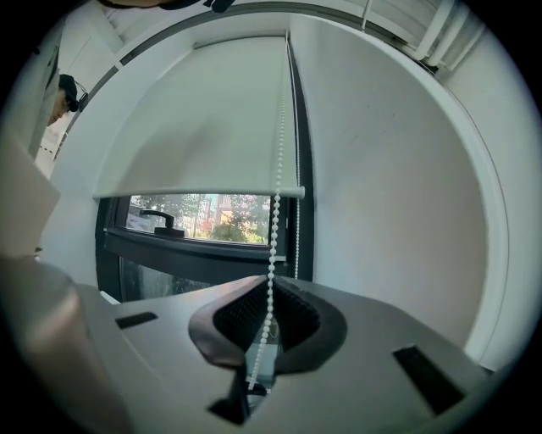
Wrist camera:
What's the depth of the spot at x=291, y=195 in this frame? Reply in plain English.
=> About 22.5 cm from the camera.
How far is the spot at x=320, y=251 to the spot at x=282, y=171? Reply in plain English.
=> 15.8 cm or so.
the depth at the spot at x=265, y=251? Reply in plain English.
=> 27.2 cm from the camera.
